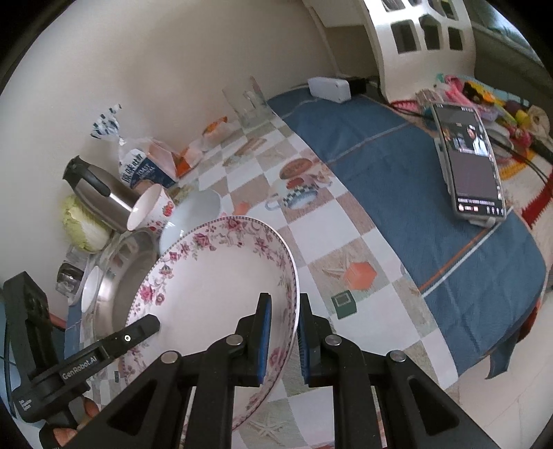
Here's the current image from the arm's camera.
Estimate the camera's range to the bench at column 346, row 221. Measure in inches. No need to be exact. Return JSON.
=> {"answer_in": 9}
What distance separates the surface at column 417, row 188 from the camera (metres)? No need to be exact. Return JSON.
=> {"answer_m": 0.21}
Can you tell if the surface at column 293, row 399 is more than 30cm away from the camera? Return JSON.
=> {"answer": false}
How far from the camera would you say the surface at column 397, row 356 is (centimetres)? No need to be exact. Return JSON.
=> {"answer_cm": 6}
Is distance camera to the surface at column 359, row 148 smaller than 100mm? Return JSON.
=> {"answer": false}
